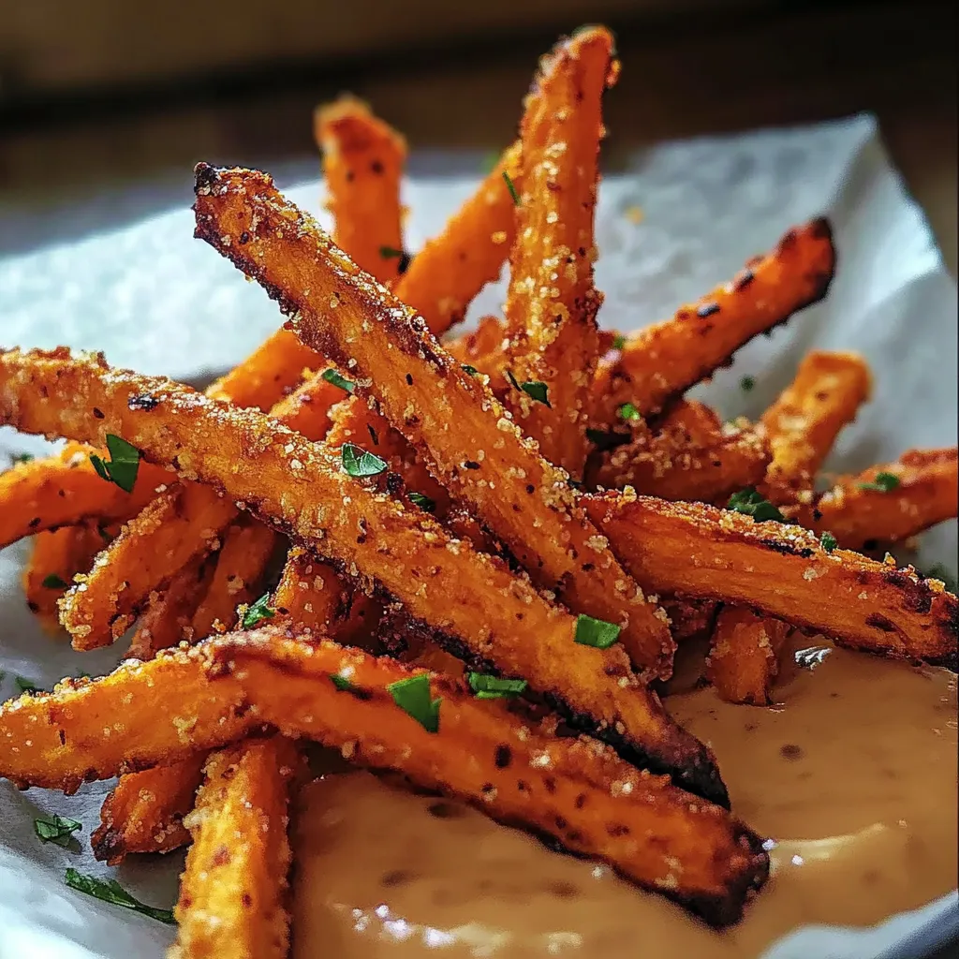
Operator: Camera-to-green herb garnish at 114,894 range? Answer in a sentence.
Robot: The green herb garnish at 114,894 appears at a camera distance of 20.5 cm.
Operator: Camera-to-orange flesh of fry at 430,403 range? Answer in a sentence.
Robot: The orange flesh of fry at 430,403 appears at a camera distance of 19.8 cm.
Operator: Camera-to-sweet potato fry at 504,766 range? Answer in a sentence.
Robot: The sweet potato fry at 504,766 appears at a camera distance of 18.9 cm.
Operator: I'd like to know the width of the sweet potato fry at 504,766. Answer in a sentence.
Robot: To grasp the sweet potato fry at 504,766, the gripper must open about 1.2 cm.
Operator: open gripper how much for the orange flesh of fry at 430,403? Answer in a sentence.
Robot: The orange flesh of fry at 430,403 is roughly 1.1 cm across.
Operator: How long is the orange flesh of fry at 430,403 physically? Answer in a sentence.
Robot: The object referred to as the orange flesh of fry at 430,403 is roughly 8.3 cm long.
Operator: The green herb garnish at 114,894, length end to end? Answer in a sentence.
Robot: Taking its longest dimension, the green herb garnish at 114,894 measures about 1.5 cm.
